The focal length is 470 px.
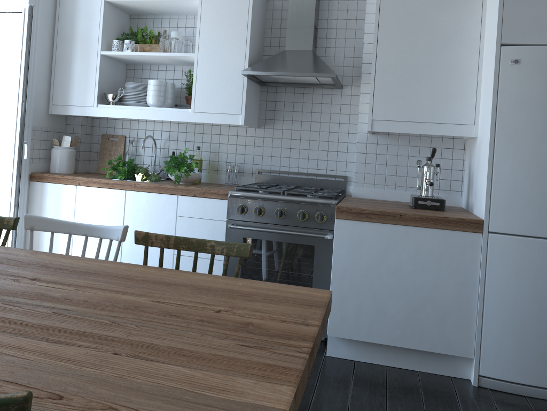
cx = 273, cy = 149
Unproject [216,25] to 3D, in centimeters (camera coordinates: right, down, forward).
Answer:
(-41, -88, 334)

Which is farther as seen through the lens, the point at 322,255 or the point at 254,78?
the point at 254,78

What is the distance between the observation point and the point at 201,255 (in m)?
3.20

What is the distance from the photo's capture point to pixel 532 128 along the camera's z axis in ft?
7.97

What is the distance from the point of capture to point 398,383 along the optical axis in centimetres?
244

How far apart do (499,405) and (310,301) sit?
154cm

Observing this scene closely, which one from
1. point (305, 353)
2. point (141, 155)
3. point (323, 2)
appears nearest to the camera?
point (305, 353)

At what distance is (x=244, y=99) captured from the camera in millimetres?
3285

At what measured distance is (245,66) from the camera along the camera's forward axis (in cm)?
329

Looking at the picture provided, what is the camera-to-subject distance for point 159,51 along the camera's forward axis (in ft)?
11.4

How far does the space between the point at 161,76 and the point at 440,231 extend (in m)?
2.46

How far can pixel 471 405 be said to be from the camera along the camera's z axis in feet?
7.47

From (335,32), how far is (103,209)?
2138 millimetres

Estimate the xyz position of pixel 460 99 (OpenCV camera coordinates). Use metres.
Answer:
(1.12, -0.30, 2.83)

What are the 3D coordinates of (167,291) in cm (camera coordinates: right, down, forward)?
(-32, 43, 143)

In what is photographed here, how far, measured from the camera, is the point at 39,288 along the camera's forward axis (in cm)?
137

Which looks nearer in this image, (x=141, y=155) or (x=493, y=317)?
(x=493, y=317)

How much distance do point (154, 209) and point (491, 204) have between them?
214cm

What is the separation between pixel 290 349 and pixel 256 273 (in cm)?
192

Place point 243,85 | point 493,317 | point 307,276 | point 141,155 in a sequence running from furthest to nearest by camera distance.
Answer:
point 141,155
point 243,85
point 307,276
point 493,317

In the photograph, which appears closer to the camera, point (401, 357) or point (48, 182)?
point (401, 357)

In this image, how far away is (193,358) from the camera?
99 centimetres

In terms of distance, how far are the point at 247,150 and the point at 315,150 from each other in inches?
21.3
